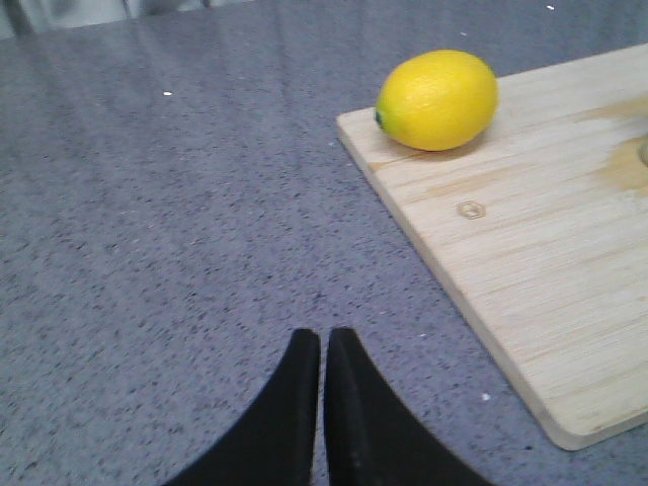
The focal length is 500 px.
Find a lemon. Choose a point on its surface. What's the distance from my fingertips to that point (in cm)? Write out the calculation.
Where the fingertips would meet: pixel (322, 364), depth ≈ 11.6 cm
Lemon: pixel (437, 100), depth ≈ 31.1 cm
Ahead = object depth − fingertip depth = 31.1 − 11.6 = 19.5 cm
Right of the fingertips ≈ 7.1 cm
Down from the fingertips ≈ -10.9 cm
Straight-line distance = √(ahead² + right² + down²) = √(19.5² + 7.1² + (-10.9)²) = 23.4 cm
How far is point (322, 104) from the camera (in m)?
0.443
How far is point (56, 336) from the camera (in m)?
0.274
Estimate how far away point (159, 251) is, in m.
0.317
